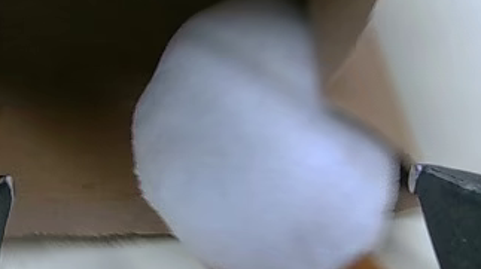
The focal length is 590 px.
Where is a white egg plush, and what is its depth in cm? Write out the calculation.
Position in the image: (273, 188)
Edges: (161, 216), (328, 107)
Apparent size = √((328 - 161)² + (216 - 107)²) = 199 px
Real size ≈ 4.3 cm
Distance from the camera = focal length × real size / apparent size = 590 × 4.3 / 199 = 12.7 cm
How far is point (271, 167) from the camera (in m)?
0.117
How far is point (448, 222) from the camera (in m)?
0.090
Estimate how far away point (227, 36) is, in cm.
13.5
